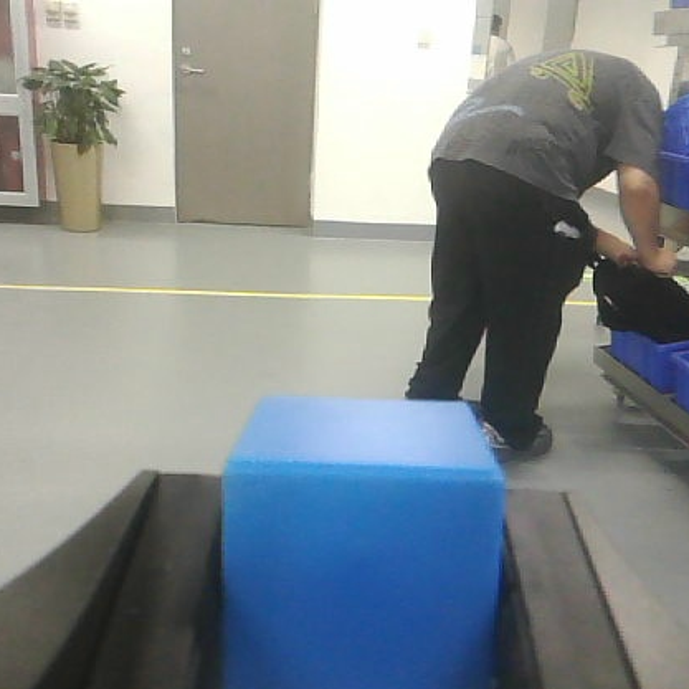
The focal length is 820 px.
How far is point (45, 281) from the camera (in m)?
3.68
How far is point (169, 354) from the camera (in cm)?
294.3
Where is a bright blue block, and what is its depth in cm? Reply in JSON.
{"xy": [365, 503], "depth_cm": 9.5}
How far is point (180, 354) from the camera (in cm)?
294.9
